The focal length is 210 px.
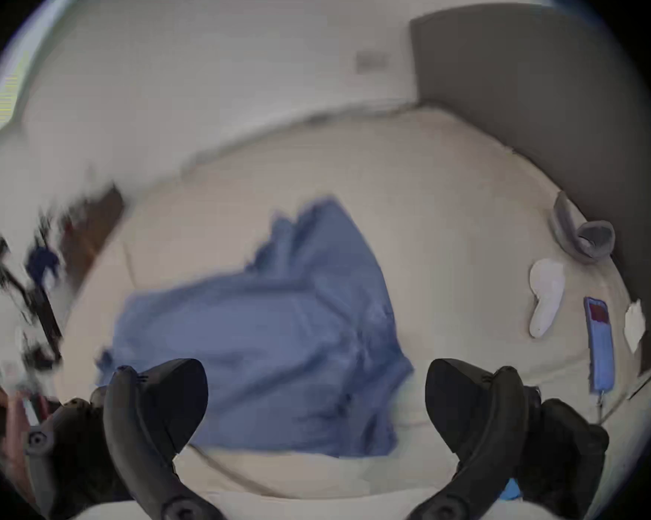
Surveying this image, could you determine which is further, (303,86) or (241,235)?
(303,86)

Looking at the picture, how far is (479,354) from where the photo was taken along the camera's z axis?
8.02 inches

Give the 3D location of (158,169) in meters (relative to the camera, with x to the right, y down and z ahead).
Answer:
(-1.160, -0.652, 1.086)

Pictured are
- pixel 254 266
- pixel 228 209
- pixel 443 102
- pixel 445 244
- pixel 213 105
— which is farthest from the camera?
pixel 213 105

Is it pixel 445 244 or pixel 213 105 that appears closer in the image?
pixel 445 244

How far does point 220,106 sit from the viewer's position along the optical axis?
89.4 cm

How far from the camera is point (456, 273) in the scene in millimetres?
282

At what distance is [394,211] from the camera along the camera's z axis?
0.392 metres

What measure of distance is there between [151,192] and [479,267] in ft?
5.974

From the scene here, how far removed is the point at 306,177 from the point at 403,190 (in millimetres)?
265

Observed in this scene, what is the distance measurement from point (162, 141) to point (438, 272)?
5.218 ft

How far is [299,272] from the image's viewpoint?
0.348 meters

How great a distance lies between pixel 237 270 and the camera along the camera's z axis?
392 mm

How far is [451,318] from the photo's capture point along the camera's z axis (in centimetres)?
24.5

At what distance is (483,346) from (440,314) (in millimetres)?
75

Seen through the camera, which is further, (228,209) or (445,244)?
(228,209)

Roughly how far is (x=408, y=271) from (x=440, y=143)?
525 mm

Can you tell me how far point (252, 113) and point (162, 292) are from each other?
1062 mm

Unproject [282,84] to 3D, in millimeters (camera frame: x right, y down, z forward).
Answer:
(-214, -935, 862)

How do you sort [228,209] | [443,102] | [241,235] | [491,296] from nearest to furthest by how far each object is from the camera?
[491,296] → [241,235] → [228,209] → [443,102]

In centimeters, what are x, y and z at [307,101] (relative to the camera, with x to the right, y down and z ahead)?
(-8.8, -87.2, 95.1)

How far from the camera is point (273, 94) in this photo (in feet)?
2.940

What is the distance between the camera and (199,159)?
1.111 m
